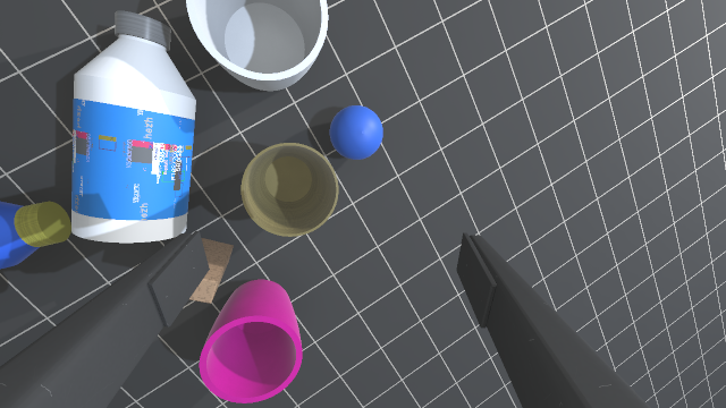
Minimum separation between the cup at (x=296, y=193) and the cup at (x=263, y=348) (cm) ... 5.9
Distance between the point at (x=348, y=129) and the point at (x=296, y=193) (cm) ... 7.8
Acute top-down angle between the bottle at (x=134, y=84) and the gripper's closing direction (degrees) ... 81
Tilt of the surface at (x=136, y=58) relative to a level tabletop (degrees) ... 38
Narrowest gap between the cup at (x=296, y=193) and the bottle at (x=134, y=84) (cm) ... 4.3
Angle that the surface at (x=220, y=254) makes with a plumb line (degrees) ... 0
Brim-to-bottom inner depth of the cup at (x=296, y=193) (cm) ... 6.7
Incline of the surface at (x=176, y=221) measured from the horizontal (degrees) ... 69
